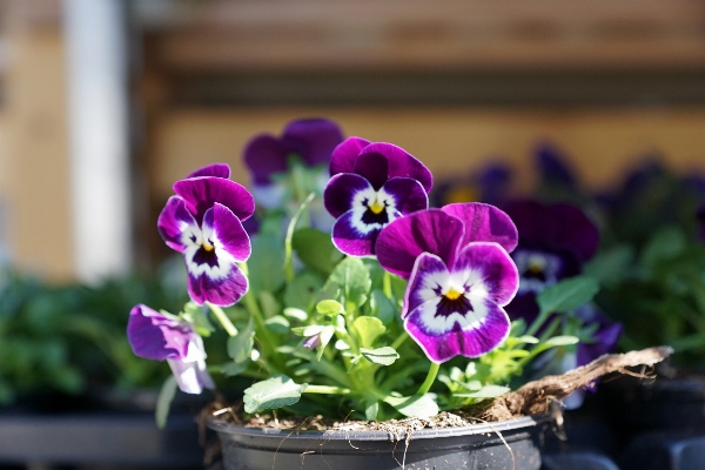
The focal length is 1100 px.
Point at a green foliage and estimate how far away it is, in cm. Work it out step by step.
Pixel: (273, 394)
Edge pixels: (243, 401), (307, 385)
Apparent span = √((307 - 243)² + (401 - 385)²) = 66 px
Real span ≈ 1.7 cm
Distance = focal length · real span / apparent span = 1100 · 1.7 / 66 = 28.3 cm
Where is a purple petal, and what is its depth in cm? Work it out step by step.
Pixel: (457, 330)
Edge pixels: (409, 333), (509, 328)
Apparent span = √((509 - 409)² + (333 - 328)²) = 100 px
Real span ≈ 2.6 cm
Distance = focal length · real span / apparent span = 1100 · 2.6 / 100 = 28.6 cm
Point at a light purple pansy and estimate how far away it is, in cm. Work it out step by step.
Pixel: (454, 276)
Edge pixels: (443, 208), (467, 356)
Apparent span = √((467 - 443)² + (356 - 208)²) = 150 px
Real span ≈ 3.9 cm
Distance = focal length · real span / apparent span = 1100 · 3.9 / 150 = 28.6 cm
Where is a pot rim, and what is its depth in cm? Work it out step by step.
Pixel: (376, 434)
Edge pixels: (209, 427), (550, 417)
Apparent span = √((550 - 209)² + (427 - 417)²) = 341 px
Real span ≈ 9.3 cm
Distance = focal length · real span / apparent span = 1100 · 9.3 / 341 = 30.0 cm
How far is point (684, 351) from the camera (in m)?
0.387
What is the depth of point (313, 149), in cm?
36.9
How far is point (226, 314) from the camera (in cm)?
33.5
